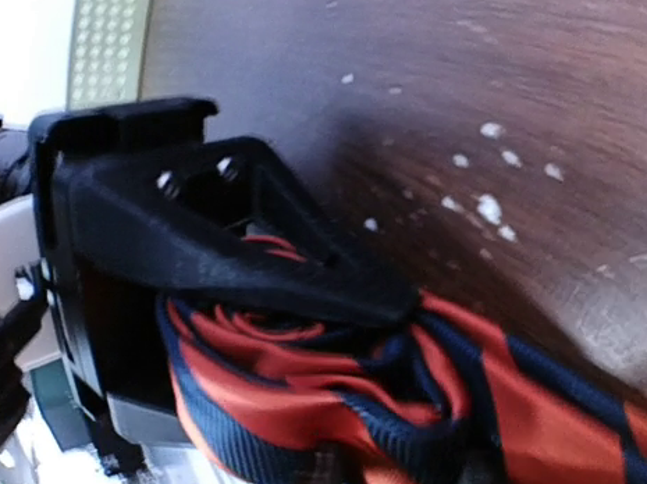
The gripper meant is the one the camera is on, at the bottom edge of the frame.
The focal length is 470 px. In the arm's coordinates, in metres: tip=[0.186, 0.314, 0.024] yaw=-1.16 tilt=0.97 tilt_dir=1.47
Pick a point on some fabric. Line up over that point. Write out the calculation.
Fabric: at (408, 397)
Where the gripper would land: (400, 462)
Offset right in the picture ≈ 0.006 m
Offset up in the picture ≈ 0.018 m
Picture right, in the arm's axes = (cos(yaw), sin(yaw)) = (cos(-1.16), sin(-1.16)) = (0.399, -0.917)
Picture up, in the arm's axes = (-sin(yaw), cos(yaw)) = (0.917, 0.399)
Move = offset right * picture right + offset up * picture up = 0.006 * (0.399, -0.917) + 0.018 * (0.917, 0.399) = (0.019, 0.002) m
Goal = tip + move = (0.186, 0.314) + (0.019, 0.002) = (0.205, 0.316) m
Length of the move = sqrt(0.019^2 + 0.002^2) = 0.019 m
Already lined up (within 0.02 m)? 0.019 < 0.02, so yes
